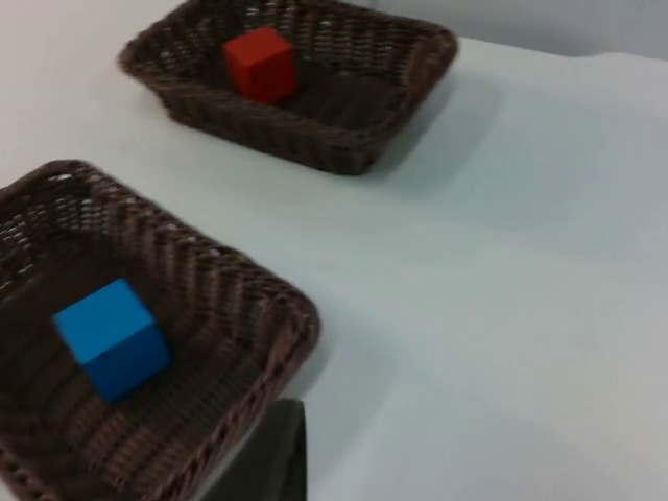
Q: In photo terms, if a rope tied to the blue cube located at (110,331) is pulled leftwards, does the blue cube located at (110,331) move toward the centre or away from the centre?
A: Away from the centre
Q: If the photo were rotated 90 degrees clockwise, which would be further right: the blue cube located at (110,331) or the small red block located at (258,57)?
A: The small red block
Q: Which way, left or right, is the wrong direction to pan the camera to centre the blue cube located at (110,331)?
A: Right
